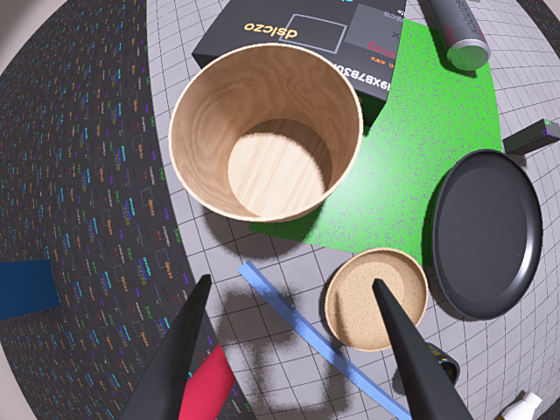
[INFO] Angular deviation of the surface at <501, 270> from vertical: 90 degrees
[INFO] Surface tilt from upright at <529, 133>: 0 degrees
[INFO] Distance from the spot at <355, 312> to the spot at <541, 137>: 23.8cm
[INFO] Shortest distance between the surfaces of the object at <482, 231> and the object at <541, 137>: 1.5cm
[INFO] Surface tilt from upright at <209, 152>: 2 degrees
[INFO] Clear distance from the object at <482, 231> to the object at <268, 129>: 8.6cm
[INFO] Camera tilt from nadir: 7 degrees
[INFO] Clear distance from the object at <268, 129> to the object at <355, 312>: 4.4cm
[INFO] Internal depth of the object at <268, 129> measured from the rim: 8.8cm
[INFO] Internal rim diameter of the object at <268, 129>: 9.1cm
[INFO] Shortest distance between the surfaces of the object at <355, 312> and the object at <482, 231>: 1.3cm
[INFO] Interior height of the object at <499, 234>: 1.5cm
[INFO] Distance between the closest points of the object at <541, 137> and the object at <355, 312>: 17.2cm
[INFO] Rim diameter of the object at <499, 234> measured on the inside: 15.6cm
